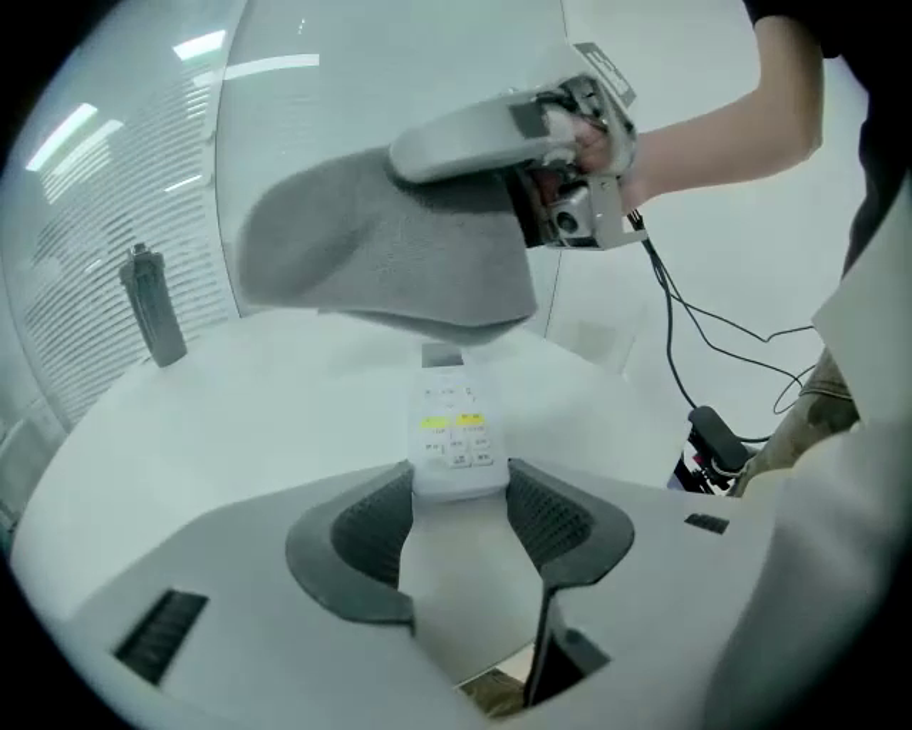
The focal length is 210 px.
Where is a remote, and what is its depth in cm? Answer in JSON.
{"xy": [453, 437], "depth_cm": 10.3}
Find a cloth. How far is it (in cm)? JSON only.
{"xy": [381, 257], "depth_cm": 10.7}
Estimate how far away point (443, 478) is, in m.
0.088
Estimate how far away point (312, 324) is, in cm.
31.7
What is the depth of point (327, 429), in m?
0.137
